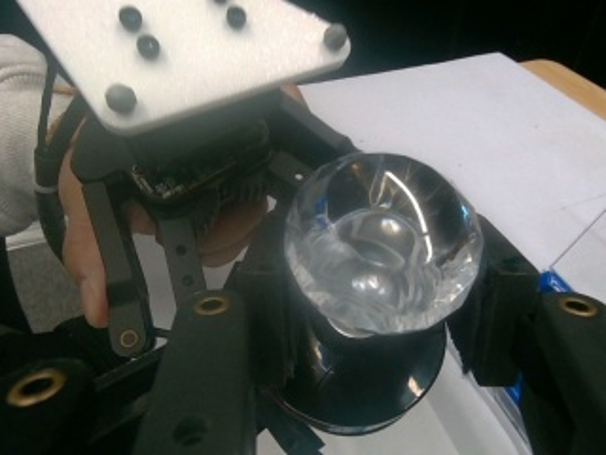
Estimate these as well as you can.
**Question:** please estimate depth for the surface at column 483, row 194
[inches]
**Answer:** 13.6

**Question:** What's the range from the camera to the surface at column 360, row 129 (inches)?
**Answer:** 16.4

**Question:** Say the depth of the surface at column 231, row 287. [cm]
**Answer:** 8.4

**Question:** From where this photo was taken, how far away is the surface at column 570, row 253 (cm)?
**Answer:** 29.7

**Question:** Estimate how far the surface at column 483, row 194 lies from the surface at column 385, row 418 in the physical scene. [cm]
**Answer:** 29.2

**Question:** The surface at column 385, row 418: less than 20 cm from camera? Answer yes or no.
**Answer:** Yes

